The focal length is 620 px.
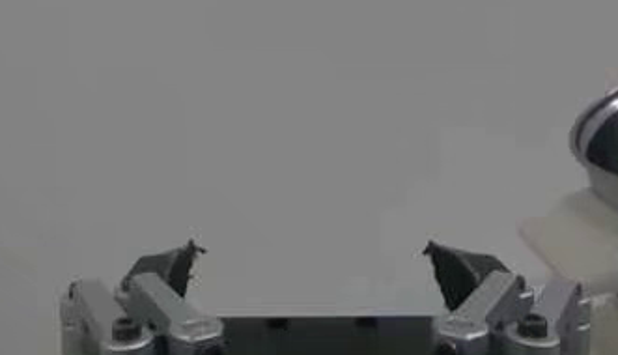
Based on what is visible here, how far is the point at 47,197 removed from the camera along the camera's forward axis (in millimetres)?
594

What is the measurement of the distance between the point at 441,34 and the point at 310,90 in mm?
136

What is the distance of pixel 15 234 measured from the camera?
0.602 metres

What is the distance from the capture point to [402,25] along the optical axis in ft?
1.895

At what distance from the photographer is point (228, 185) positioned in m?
0.608

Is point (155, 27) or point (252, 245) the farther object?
point (252, 245)

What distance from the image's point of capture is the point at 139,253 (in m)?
0.620

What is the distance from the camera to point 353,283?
646 millimetres

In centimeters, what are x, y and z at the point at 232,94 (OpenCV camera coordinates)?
(-7.4, -8.0, 58.2)

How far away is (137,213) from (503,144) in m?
0.369

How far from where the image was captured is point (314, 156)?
60.6 centimetres

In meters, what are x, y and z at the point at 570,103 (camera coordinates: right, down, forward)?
(0.257, -0.073, 0.612)

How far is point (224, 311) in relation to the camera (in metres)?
0.645

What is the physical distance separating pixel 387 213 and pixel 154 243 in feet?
0.774

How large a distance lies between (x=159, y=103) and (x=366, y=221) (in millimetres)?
236

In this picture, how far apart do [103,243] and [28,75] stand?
180 millimetres

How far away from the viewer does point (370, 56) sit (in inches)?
22.97

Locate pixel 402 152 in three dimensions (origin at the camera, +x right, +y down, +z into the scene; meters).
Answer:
(0.091, -0.026, 0.612)

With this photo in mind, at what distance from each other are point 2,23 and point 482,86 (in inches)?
18.09
